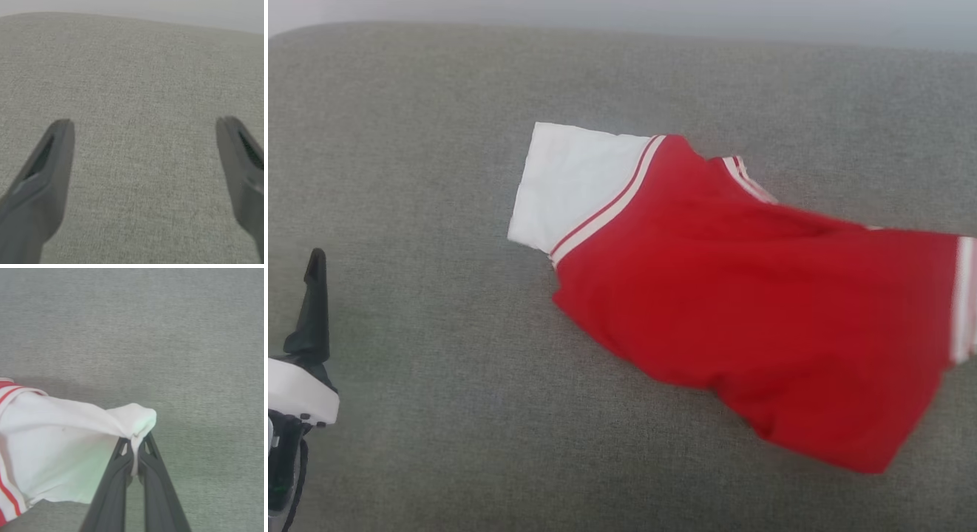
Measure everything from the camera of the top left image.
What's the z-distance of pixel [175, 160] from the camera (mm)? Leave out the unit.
257

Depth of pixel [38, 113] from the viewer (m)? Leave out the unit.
0.297

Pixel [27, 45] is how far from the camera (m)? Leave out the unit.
0.372

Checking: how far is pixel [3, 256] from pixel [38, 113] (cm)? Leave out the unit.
23.7

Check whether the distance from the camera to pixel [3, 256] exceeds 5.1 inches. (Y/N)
N

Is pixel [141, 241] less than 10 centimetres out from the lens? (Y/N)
N

